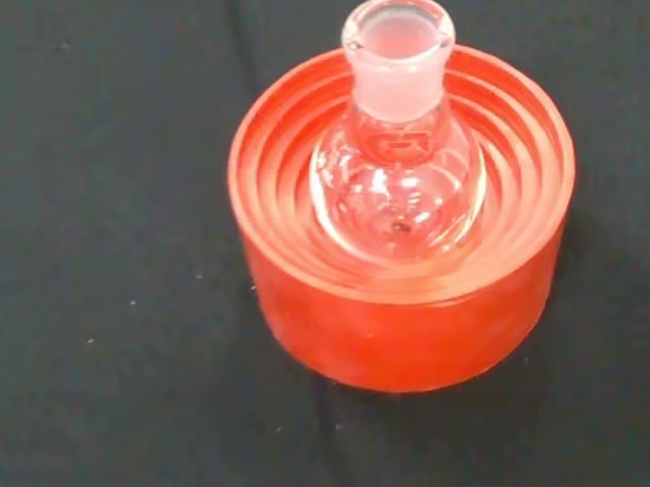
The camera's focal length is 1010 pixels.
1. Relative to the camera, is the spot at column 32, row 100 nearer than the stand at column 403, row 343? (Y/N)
N
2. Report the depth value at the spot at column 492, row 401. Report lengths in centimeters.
29.4cm
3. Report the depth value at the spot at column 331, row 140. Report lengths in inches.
11.1in
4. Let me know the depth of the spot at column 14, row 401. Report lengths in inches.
11.9in
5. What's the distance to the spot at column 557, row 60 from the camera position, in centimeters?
36.9cm
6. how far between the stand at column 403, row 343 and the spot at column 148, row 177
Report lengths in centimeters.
12.3cm
